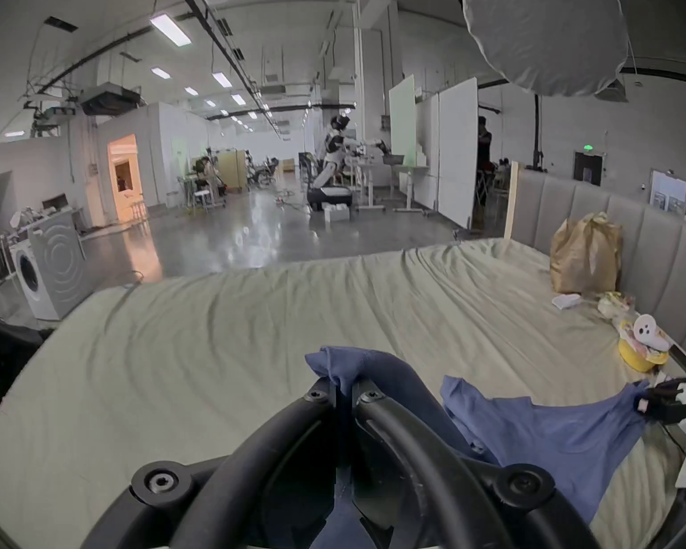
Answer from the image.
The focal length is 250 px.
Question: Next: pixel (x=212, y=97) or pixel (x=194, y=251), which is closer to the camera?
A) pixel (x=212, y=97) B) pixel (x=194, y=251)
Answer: B) pixel (x=194, y=251)

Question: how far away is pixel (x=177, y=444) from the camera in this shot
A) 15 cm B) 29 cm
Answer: B) 29 cm

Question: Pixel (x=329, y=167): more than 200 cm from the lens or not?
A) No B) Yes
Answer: B) Yes

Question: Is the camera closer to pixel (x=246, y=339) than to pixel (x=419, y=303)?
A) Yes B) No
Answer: A) Yes

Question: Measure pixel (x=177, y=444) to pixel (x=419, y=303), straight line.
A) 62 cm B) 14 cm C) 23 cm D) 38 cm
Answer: A) 62 cm

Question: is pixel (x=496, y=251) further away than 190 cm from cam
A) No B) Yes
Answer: A) No

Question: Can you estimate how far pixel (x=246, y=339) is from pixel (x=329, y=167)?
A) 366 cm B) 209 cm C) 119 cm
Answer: A) 366 cm

